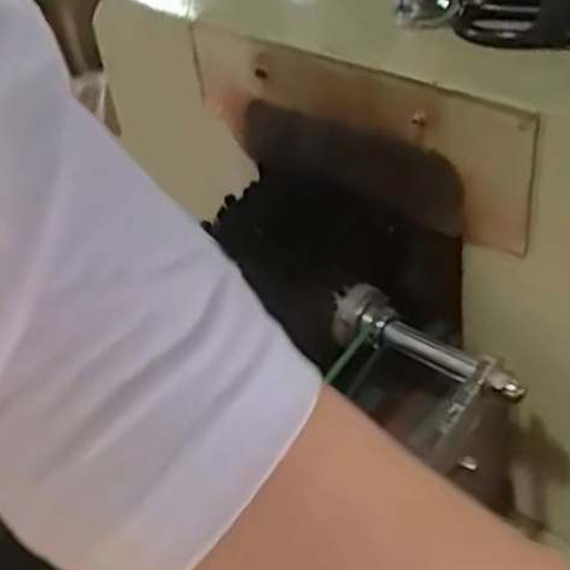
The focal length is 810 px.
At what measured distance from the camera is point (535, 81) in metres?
0.52

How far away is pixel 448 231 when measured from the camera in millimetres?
591

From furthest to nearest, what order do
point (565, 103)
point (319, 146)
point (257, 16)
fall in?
1. point (257, 16)
2. point (319, 146)
3. point (565, 103)

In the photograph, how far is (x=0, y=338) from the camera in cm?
16.7

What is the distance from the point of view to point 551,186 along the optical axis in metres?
0.57

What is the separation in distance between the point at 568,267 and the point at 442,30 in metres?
0.20

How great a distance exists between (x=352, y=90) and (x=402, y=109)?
0.04 metres

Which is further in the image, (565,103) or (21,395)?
(565,103)

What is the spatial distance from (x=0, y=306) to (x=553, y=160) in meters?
0.46

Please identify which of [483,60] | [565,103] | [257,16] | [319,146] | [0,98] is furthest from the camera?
[257,16]

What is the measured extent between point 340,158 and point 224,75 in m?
0.12

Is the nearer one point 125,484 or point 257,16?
point 125,484

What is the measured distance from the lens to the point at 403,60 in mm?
634

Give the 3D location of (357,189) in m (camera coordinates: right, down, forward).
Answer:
(0.056, -0.074, 0.631)

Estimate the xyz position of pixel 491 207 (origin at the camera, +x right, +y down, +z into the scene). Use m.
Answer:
(0.142, -0.053, 0.553)

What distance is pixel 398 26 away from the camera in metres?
0.64

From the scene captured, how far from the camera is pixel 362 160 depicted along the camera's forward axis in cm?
60.1

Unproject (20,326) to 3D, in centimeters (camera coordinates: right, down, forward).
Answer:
(-5.4, 0.8, 16.8)

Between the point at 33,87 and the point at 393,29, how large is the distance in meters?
0.51

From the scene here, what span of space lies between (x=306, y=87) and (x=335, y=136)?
0.04 meters

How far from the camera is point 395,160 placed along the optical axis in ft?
1.90

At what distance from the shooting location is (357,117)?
57.7 centimetres

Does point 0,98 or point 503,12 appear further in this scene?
point 503,12
